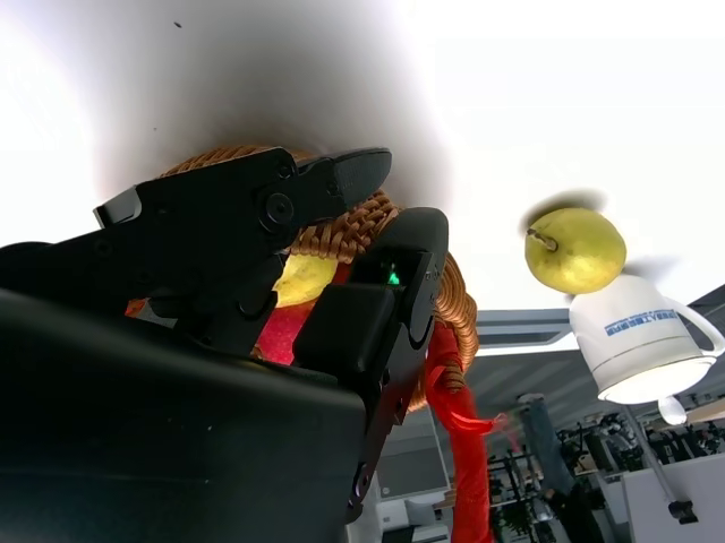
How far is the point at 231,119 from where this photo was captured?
0.205 m

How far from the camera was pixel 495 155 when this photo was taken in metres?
0.264

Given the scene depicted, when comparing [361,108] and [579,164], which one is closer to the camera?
[361,108]

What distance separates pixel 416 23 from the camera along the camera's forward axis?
185mm

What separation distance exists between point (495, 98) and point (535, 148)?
5.4 cm

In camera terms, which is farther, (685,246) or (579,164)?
(685,246)

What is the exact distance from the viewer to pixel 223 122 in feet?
0.675

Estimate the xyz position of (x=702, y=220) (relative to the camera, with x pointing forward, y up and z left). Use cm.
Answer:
(38.8, 4.8, -29.6)

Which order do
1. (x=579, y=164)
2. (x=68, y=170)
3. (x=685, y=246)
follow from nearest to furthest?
(x=68, y=170), (x=579, y=164), (x=685, y=246)

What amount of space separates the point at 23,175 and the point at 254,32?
0.130m

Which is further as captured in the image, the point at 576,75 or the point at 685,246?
the point at 685,246

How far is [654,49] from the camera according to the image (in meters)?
0.221

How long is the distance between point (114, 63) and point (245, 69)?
50mm

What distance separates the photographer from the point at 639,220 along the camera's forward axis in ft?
1.205

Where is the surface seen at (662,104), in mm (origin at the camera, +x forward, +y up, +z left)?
(256, 99, -172)

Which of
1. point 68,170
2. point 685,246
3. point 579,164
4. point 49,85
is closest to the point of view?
point 49,85

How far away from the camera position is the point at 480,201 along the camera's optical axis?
0.300 m

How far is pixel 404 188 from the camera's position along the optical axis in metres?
0.270

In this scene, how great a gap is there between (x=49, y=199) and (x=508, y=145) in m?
0.247

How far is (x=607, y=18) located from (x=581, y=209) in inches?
5.67

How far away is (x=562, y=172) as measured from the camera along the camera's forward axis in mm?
291

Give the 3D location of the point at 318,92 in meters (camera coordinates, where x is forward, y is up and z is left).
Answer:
(0.203, 0.083, 0.021)

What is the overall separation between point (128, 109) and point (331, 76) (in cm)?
8.8
